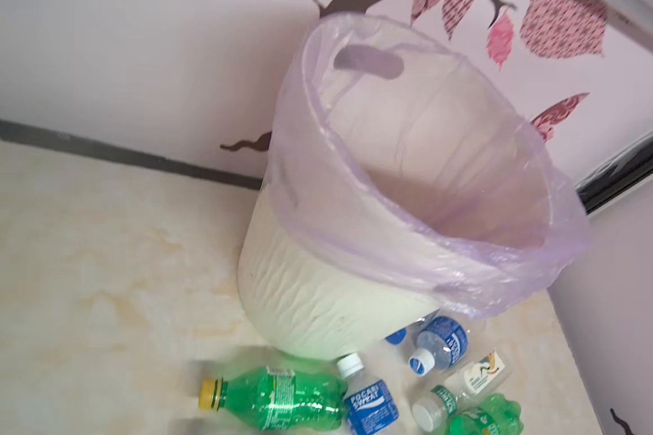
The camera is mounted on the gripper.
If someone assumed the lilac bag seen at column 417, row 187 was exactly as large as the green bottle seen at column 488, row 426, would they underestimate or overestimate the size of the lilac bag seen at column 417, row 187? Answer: underestimate
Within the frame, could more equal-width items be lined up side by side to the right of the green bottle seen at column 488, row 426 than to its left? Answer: no
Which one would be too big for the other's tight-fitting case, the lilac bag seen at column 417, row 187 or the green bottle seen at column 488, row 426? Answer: the lilac bag
